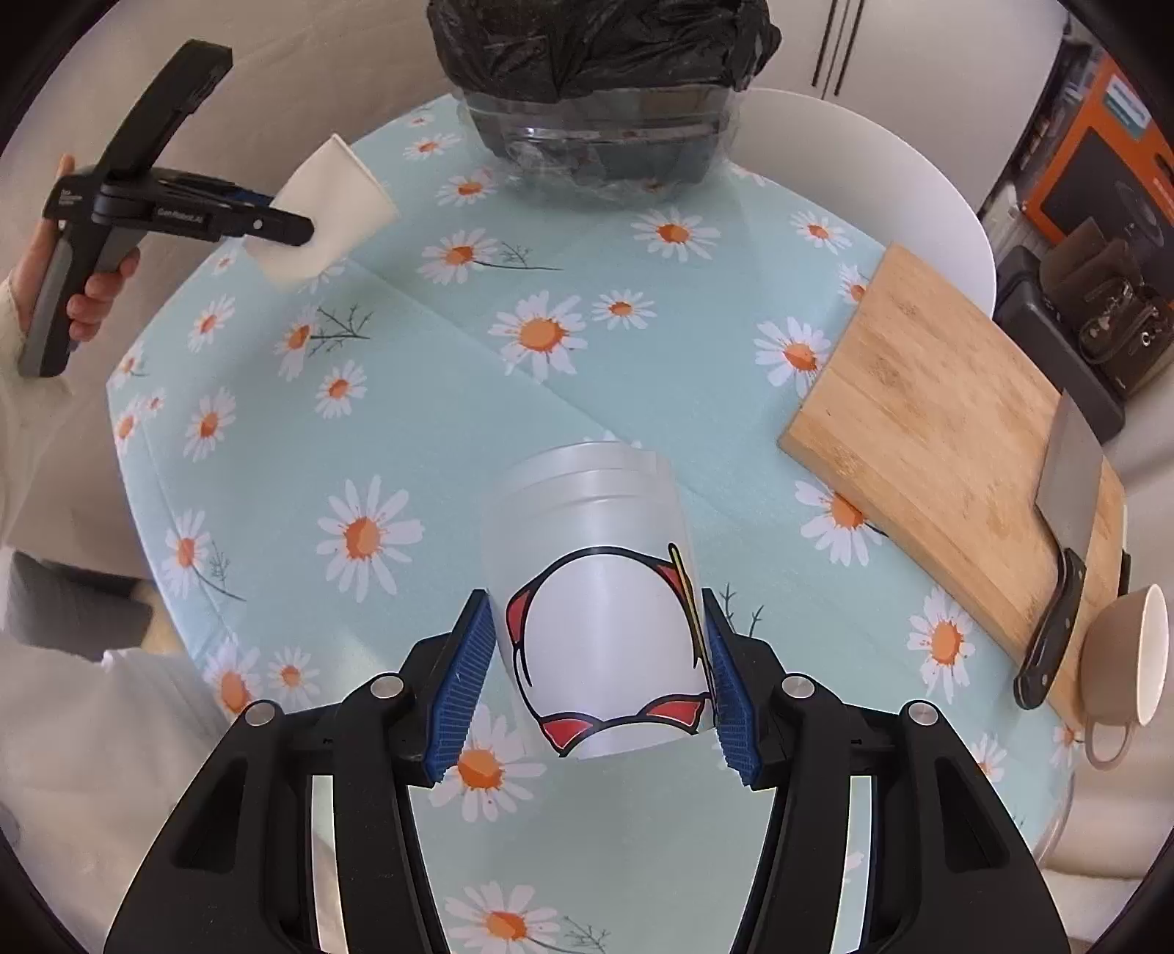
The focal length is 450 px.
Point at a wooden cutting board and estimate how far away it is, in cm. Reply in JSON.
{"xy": [927, 415], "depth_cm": 21.7}
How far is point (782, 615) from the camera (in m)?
0.201
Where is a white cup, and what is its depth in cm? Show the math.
Position in the image: (588, 555)
Edges: (495, 617), (696, 580)
Span in pixels = √((696 - 495)² + (617 - 580)²) = 204 px
Actual span ≈ 4.4 cm
Depth = focal length · actual span / span in pixels = 450 · 4.4 / 204 = 9.7 cm
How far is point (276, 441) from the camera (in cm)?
24.3
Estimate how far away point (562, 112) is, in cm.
20.4
